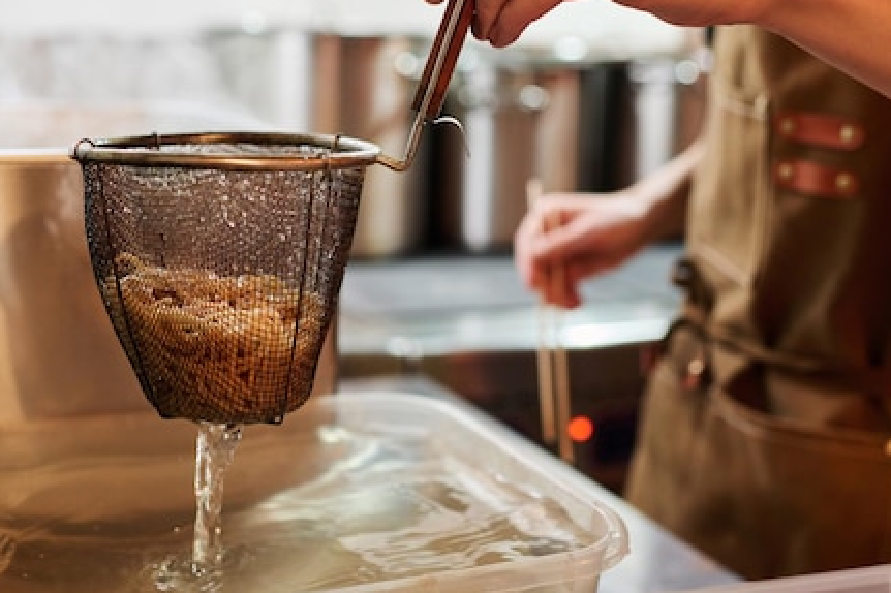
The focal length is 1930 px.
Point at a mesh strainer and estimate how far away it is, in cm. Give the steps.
Location: (222, 261)
Opposite edges: (220, 422), (224, 135)
Apparent span = √((224 - 220)² + (422 - 135)²) = 287 px
True span ≈ 14.0 cm
Depth = focal length × true span / apparent span = 1930 × 14.0 / 287 = 94.1 cm
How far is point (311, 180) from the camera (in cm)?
93.4
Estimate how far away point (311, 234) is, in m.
0.948
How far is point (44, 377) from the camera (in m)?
1.095
